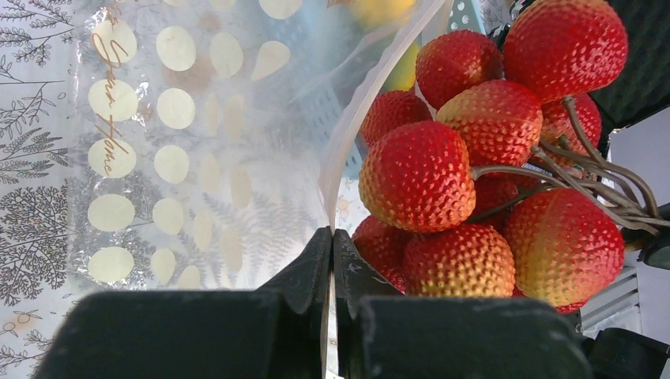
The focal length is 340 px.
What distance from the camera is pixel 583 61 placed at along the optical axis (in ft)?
0.37

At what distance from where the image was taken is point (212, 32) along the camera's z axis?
0.32 metres

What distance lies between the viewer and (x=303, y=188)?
0.35 meters

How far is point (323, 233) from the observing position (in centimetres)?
13.5

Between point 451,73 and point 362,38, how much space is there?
0.29 metres

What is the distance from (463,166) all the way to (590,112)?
0.256 ft

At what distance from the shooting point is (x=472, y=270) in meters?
0.10

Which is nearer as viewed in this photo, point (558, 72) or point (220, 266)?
point (558, 72)

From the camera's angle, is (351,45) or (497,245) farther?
(351,45)

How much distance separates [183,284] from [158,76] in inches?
7.25

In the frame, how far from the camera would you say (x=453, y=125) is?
120 millimetres

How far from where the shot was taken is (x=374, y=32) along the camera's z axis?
0.40 m

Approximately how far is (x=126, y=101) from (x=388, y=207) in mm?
274

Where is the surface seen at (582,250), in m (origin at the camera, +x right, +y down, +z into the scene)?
(0.079, 0.018, 0.108)

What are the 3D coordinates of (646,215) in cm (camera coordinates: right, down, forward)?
(12.8, 0.9, 13.9)

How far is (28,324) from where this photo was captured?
0.25 meters

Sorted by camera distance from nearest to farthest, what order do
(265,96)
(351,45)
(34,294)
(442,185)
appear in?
(442,185) → (34,294) → (265,96) → (351,45)
